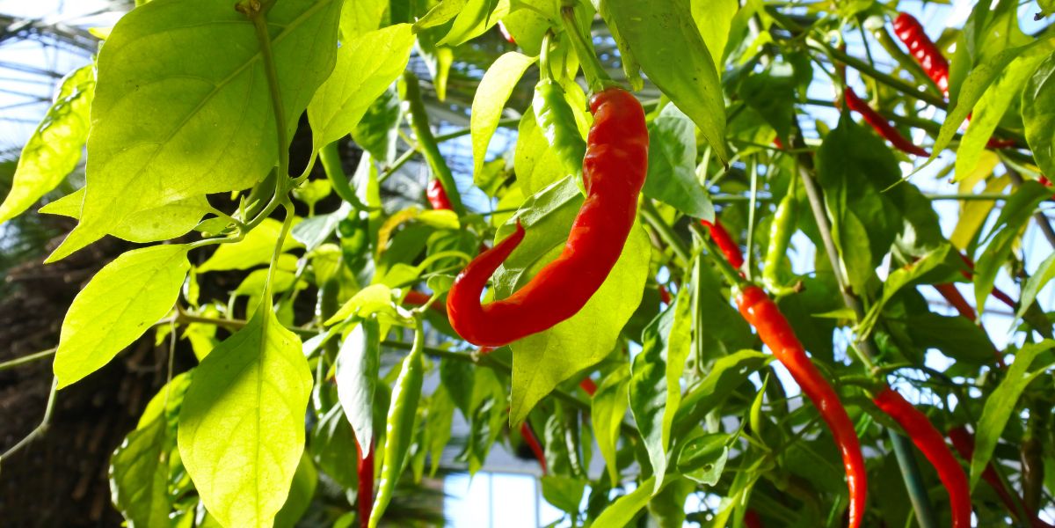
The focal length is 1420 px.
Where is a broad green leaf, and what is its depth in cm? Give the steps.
Pixel: (584, 326)
Edges: (522, 421), (571, 178)
Span in pixels = sqrt((571 - 522)^2 + (421 - 178)^2) = 248 px
Actual span: about 8.7 cm
Distance = focal length * actual span / span in pixels = 1420 * 8.7 / 248 = 49.8 cm
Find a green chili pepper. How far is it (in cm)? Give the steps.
Pixel: (557, 117)
Edges: (542, 39), (576, 175)
Span in pixels = sqrt((576 - 542)^2 + (175 - 39)^2) = 140 px
Actual span: about 4.6 cm
Distance = focal length * actual span / span in pixels = 1420 * 4.6 / 140 = 46.7 cm
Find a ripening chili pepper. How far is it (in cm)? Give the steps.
Pixel: (582, 244)
Edges: (485, 343), (643, 111)
Span in pixels = sqrt((643 - 485)^2 + (343 - 111)^2) = 281 px
Actual span: about 8.5 cm
Distance = focal length * actual span / span in pixels = 1420 * 8.5 / 281 = 43.0 cm
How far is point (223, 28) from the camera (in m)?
0.443
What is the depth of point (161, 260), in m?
0.523
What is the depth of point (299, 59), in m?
0.456
